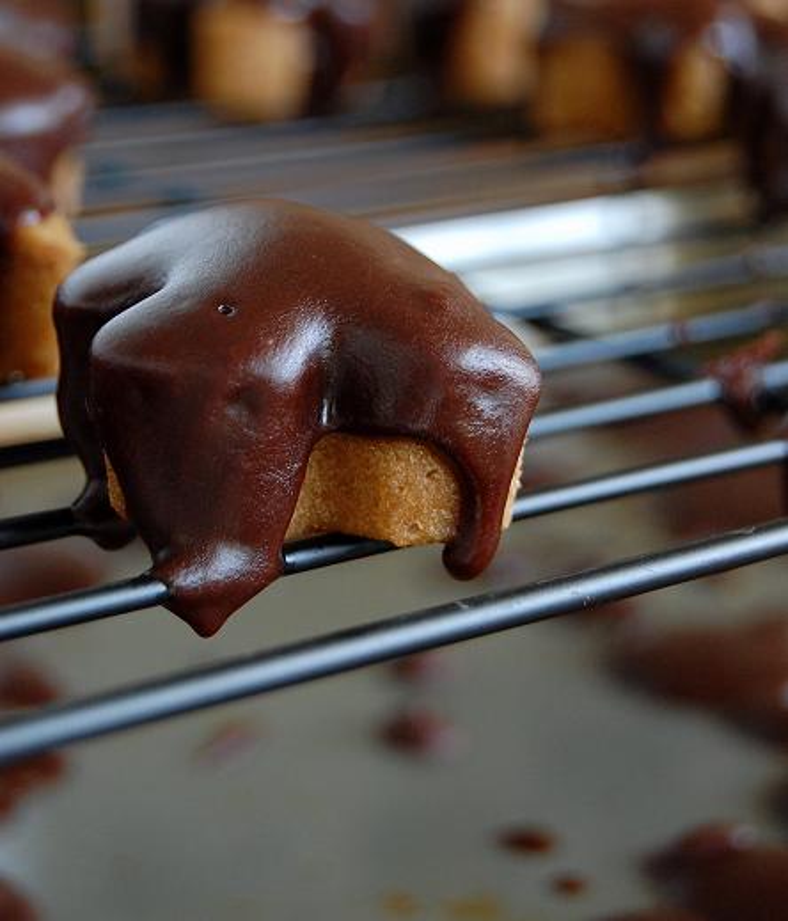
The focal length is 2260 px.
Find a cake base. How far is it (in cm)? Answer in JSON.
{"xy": [370, 490], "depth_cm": 20.5}
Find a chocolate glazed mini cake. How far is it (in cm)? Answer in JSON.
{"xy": [286, 398], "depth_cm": 19.6}
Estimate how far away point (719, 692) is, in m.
0.256
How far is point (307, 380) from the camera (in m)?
0.197
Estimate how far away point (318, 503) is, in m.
0.209
